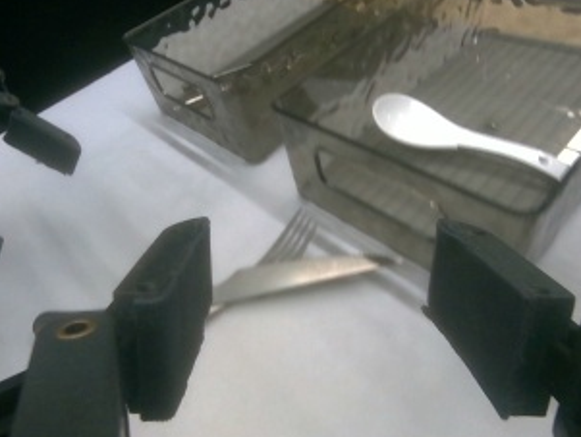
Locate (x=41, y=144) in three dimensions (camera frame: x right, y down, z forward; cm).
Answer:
(-14.7, -4.4, 24.4)

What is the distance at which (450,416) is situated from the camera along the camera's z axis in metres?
0.191

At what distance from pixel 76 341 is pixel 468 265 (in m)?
0.071

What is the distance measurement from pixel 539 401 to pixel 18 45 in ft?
3.830

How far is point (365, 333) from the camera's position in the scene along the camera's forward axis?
0.224m

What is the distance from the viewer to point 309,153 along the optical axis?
0.245 meters

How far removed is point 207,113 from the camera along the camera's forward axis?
32.6 cm

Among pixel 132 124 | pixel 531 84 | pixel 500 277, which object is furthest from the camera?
pixel 132 124

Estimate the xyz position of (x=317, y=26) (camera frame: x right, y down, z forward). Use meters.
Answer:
(0.020, -0.141, 0.307)

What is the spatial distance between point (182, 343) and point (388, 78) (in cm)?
29.0

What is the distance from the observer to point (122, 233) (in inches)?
12.21

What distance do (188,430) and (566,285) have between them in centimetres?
20.8

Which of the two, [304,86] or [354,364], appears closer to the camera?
[354,364]

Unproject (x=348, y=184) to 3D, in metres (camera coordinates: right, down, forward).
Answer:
(0.039, -0.023, 0.287)

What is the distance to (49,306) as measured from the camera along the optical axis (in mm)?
277

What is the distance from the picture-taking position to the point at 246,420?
0.206 m

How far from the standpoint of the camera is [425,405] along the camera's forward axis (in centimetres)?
19.6

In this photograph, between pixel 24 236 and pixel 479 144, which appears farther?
pixel 24 236

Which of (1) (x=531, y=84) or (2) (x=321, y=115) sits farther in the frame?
(1) (x=531, y=84)

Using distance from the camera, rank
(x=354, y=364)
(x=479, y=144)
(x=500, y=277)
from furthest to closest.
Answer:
(x=479, y=144) → (x=354, y=364) → (x=500, y=277)

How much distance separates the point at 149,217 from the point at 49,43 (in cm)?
86.8

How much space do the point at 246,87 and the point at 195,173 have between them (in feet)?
0.285

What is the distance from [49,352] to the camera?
0.058 meters
